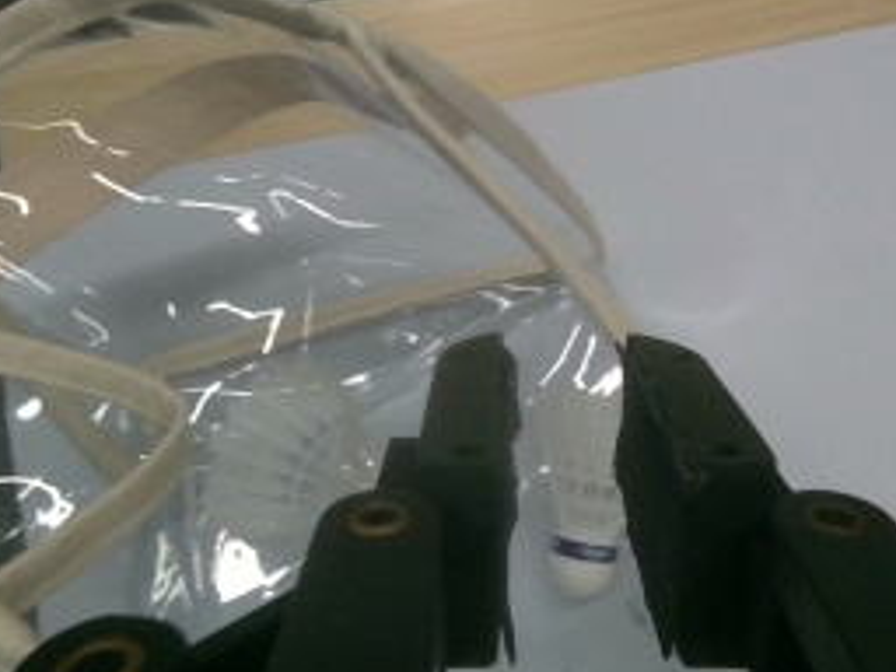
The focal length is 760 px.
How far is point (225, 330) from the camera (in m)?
0.328
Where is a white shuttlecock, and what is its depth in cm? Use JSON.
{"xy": [579, 414], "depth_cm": 32.1}
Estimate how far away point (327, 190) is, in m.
0.355
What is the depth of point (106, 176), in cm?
24.0
